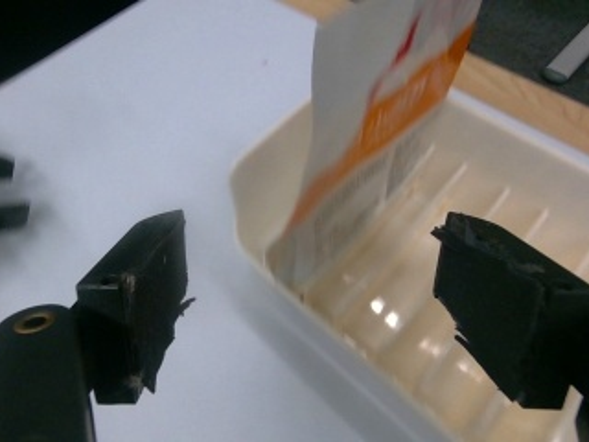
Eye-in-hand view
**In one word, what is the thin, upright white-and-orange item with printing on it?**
Packet

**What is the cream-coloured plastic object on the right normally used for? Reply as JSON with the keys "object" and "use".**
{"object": "tray", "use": "holding or carrying items"}

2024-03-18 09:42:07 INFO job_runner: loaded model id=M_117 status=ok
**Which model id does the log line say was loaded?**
The log line says the loaded model id was M_117.

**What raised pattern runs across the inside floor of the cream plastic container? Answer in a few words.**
Parallel raised ridges

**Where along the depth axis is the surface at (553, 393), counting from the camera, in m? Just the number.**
0.073

